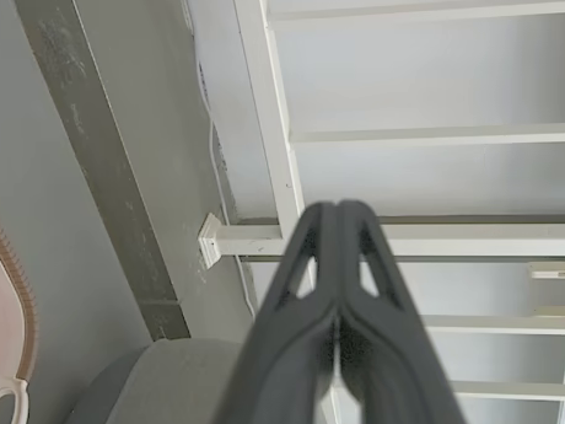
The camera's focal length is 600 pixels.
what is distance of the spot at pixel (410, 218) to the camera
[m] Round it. ~1.22m
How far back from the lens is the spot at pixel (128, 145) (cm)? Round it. ~81cm
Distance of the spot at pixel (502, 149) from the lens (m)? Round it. ~1.10m
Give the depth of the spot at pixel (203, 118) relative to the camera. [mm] ~1077mm
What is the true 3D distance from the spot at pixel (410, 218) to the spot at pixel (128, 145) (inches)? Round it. ~25in
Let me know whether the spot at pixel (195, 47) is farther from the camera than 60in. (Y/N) N
